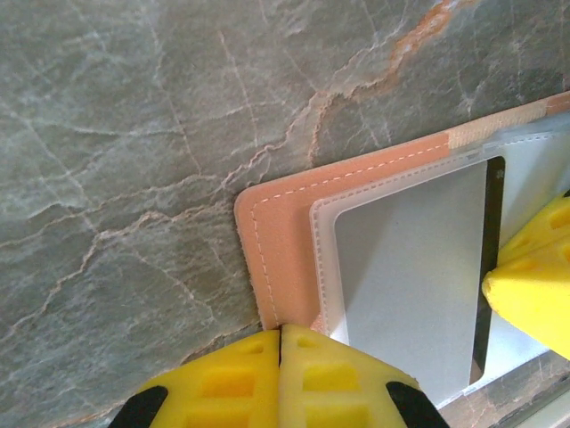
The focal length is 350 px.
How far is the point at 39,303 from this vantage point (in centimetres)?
6.8

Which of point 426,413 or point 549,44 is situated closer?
point 426,413

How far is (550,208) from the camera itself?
11.2 cm

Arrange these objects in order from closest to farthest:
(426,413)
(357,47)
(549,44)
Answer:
(426,413) < (357,47) < (549,44)

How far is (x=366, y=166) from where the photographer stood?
0.086 metres

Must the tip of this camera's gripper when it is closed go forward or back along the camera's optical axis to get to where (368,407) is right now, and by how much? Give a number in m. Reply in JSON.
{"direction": "back", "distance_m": 0.036}

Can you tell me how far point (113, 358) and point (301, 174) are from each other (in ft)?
0.194

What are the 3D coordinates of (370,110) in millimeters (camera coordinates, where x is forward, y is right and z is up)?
(84, 22, 25)

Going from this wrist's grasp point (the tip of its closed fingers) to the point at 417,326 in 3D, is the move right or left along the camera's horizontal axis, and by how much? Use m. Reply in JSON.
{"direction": "right", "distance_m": 0.041}

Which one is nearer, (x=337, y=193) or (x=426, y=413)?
(x=426, y=413)

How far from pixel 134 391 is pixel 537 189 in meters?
0.130

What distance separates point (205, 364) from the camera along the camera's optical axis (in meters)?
0.071

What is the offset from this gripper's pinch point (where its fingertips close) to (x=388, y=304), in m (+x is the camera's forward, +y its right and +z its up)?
(0.006, 0.029, 0.009)

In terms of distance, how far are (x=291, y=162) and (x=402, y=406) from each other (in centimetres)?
5.2

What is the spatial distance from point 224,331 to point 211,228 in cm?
2.8

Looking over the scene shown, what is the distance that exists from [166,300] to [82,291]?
1.7 cm

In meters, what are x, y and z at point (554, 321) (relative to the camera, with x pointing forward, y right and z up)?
(0.092, 0.072, -0.028)

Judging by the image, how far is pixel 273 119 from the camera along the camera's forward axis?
2.97 inches

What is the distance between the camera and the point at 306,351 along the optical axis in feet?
0.247

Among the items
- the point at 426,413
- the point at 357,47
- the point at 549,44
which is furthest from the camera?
the point at 549,44

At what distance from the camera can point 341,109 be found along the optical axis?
0.081 m

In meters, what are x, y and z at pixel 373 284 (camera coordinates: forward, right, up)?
(0.095, 0.025, -0.019)

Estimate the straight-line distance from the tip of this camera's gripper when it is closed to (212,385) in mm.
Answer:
28

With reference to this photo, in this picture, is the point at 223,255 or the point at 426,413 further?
the point at 223,255

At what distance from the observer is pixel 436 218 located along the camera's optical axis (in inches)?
3.81

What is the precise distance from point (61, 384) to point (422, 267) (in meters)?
0.094

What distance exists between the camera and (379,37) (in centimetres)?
7.9
